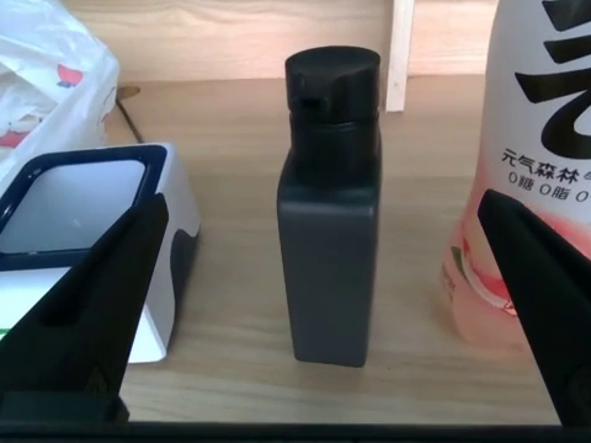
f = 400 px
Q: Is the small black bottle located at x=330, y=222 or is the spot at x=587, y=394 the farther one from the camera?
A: The small black bottle located at x=330, y=222, I'd say.
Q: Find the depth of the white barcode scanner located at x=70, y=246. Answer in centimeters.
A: Looks like 19.3 centimeters.
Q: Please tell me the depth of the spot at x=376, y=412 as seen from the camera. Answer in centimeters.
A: 18.5 centimeters or so.
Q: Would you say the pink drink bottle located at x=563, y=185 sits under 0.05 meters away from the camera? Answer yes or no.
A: No.
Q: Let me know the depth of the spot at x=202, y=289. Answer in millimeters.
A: Approximately 248 millimeters.
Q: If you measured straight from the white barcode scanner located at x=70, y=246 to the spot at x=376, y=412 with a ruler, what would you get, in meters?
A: I get 0.164 meters.
